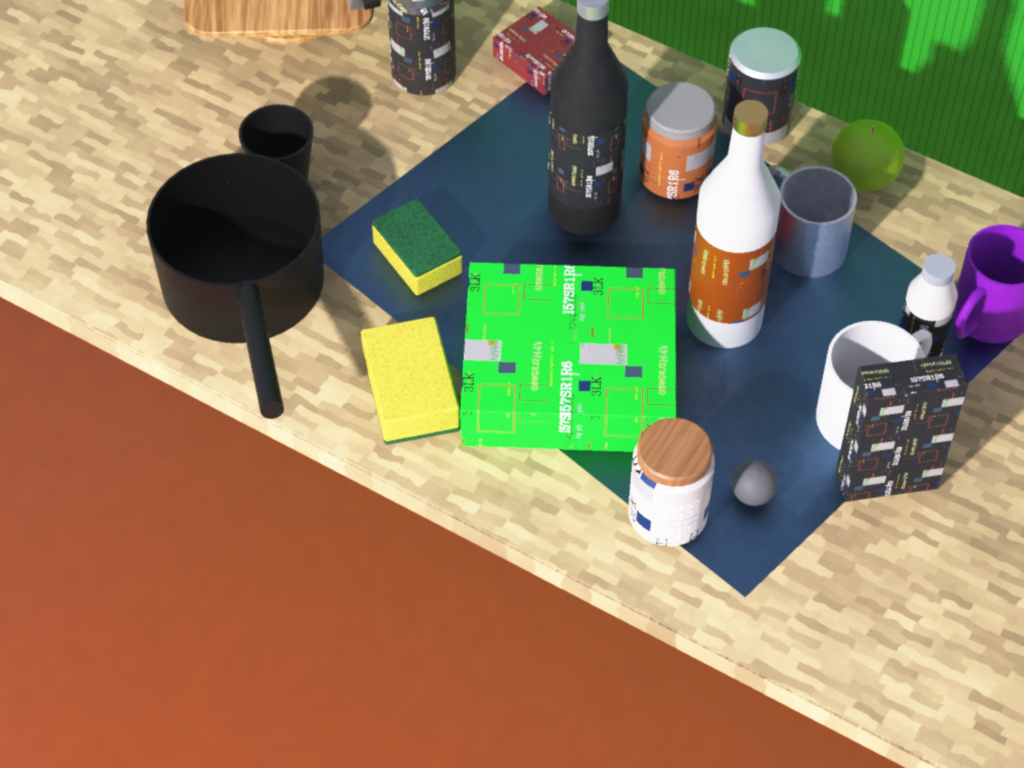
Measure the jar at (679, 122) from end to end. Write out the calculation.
Physical size ≈ 12.1 cm
Edges: (674, 198), (682, 82)
Apparent size = sqrt((682 - 674)^2 + (198 - 82)^2) = 116 px
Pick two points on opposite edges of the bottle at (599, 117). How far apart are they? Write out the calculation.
Physical size ≈ 7.4 cm
Edges: (550, 116), (626, 118)
Apparent size = sqrt((626 - 550)^2 + (118 - 116)^2) = 76 px
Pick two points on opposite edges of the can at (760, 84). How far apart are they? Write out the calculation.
Physical size ≈ 7.2 cm
Edges: (726, 80), (795, 90)
Apparent size = sqrt((795 - 726)^2 + (90 - 80)^2) = 70 px
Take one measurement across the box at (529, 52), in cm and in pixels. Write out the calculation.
Physical size ≈ 7.7 cm
Edges: (515, 72), (556, 19)
Apparent size = sqrt((556 - 515)^2 + (72 - 19)^2) = 67 px
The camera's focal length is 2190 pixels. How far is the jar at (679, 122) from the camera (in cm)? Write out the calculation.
Depth = focal length * physical size / apparent size = 2190 * 12.1 / 116 = 228.4 cm
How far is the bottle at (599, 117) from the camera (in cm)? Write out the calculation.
Depth = focal length * physical size / apparent size = 2190 * 7.4 / 76 = 213.2 cm
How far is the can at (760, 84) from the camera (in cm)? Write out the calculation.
Depth = focal length * physical size / apparent size = 2190 * 7.2 / 70 = 225.3 cm
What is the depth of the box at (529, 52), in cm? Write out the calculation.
Depth = focal length * physical size / apparent size = 2190 * 7.7 / 67 = 251.7 cm
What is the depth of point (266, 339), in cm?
204.2
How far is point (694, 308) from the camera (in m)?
2.148
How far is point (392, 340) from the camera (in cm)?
212.4
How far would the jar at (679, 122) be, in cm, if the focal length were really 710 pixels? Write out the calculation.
Depth = focal length * physical size / apparent size = 710 * 12.1 / 116 = 74.1 cm
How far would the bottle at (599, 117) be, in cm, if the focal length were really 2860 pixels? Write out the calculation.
Depth = focal length * physical size / apparent size = 2860 * 7.4 / 76 = 278.5 cm
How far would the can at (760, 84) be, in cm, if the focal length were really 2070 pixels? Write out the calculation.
Depth = focal length * physical size / apparent size = 2070 * 7.2 / 70 = 212.9 cm
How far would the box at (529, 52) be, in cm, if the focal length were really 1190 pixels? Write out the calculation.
Depth = focal length * physical size / apparent size = 1190 * 7.7 / 67 = 136.8 cm
